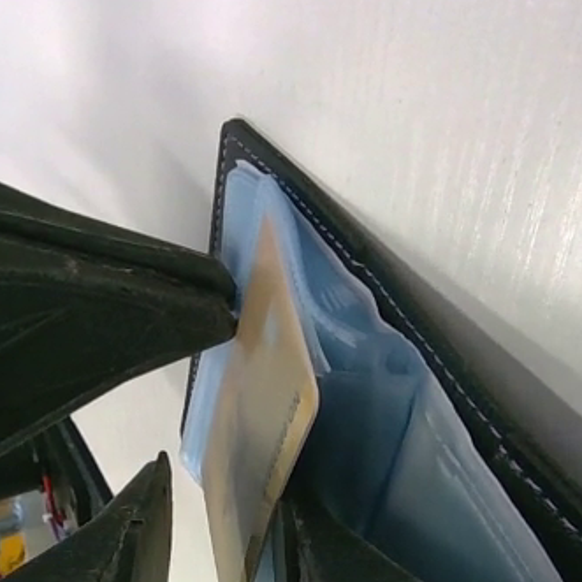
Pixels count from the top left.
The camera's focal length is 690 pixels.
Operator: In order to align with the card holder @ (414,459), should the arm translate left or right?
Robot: Right
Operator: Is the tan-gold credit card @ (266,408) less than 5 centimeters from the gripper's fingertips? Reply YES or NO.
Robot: YES
